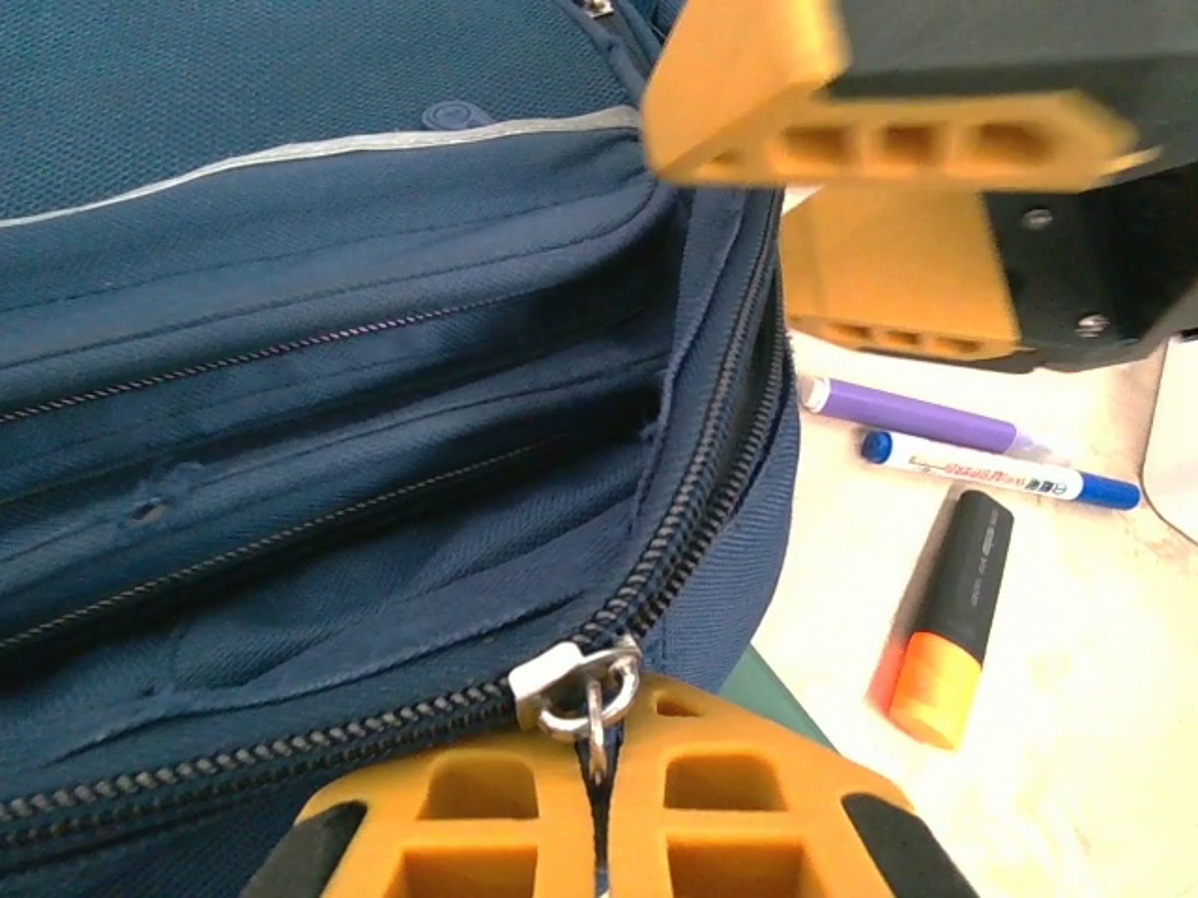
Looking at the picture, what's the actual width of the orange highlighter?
1.0 in
